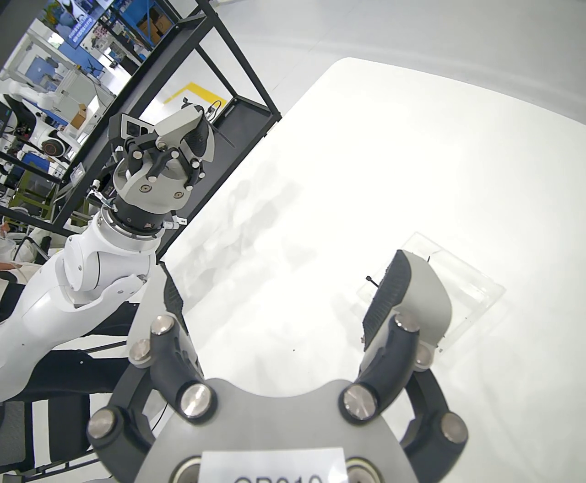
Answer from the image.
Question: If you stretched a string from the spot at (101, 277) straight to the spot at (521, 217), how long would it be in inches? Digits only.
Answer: 19

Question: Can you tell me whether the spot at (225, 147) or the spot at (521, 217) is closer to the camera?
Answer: spot at (521, 217)

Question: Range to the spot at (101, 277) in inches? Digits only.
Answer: 11

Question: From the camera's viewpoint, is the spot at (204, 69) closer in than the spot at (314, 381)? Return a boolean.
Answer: False

